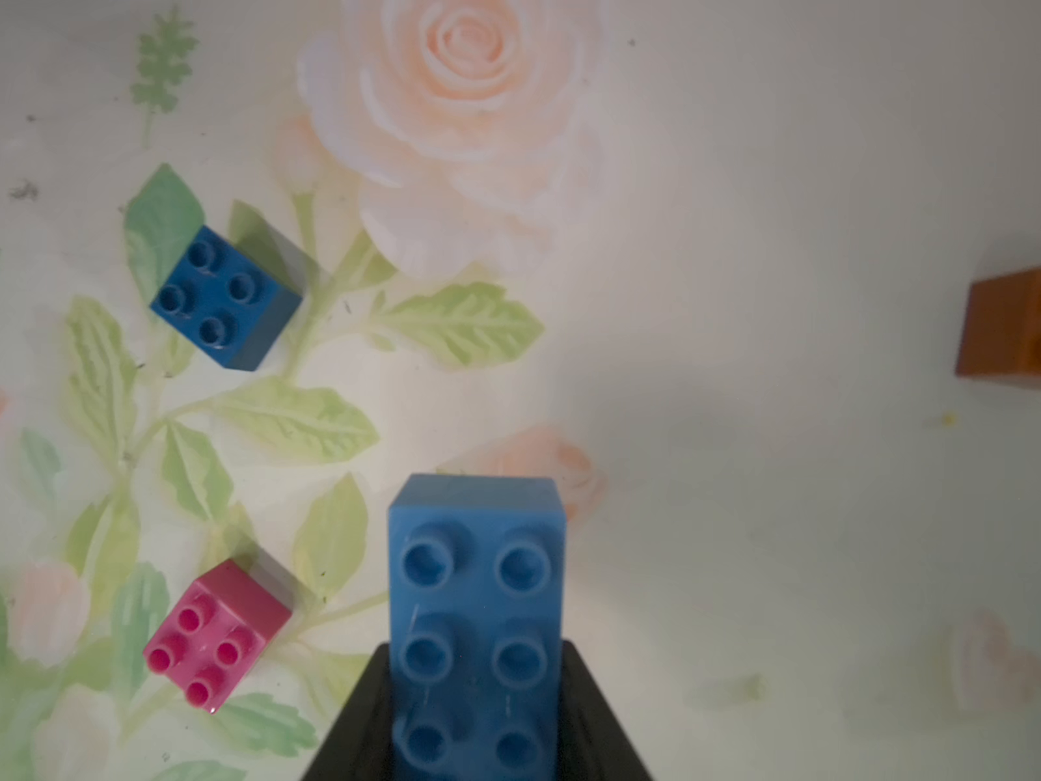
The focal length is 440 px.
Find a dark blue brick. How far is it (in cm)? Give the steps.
Location: (221, 299)
Edge pixels: (194, 344), (254, 263)
Span in pixels = sqrt((254 - 194)^2 + (344 - 263)^2) = 101 px
Real span: about 3.2 cm
Depth = focal length * real span / span in pixels = 440 * 3.2 / 101 = 13.9 cm
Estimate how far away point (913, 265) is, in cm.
16.0
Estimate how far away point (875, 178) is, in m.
0.160
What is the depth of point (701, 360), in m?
0.164
